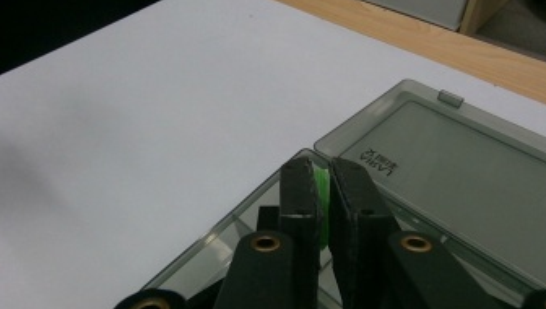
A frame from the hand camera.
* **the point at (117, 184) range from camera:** 11.0 in
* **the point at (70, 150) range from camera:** 12.2 in
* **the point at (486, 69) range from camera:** 13.9 in
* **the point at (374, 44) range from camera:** 14.4 in
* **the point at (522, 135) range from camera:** 10.1 in
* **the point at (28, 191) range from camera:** 11.2 in
